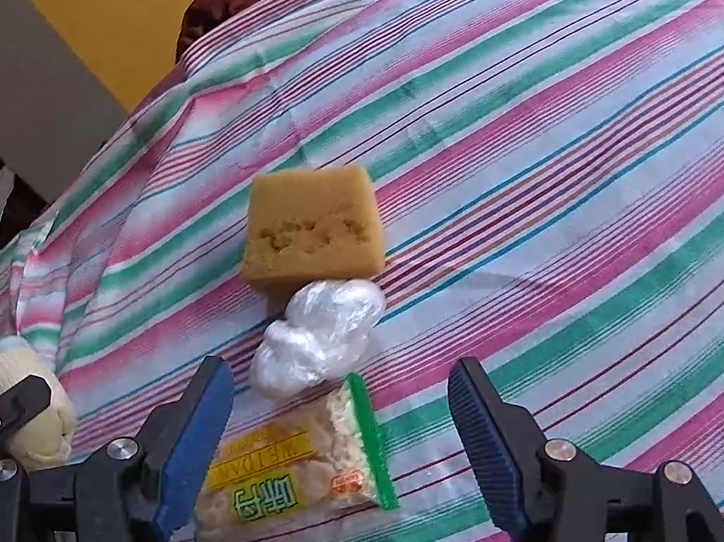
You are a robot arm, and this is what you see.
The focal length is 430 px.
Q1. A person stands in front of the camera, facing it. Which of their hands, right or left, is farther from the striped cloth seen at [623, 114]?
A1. Right.

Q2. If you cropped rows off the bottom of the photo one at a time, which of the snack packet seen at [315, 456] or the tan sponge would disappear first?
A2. The snack packet.

